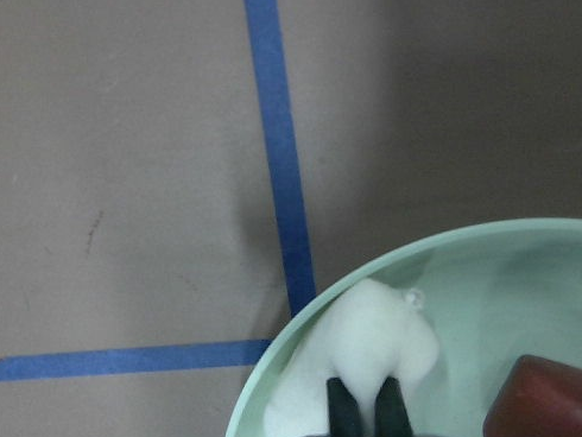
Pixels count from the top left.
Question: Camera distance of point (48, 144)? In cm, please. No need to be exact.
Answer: 19 cm.

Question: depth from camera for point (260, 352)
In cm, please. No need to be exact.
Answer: 20 cm.

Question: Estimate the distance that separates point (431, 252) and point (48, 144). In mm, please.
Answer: 132 mm.

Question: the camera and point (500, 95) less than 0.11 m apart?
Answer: Nope.

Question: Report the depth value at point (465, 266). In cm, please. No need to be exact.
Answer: 18 cm.

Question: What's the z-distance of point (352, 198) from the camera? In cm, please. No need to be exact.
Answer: 18 cm.

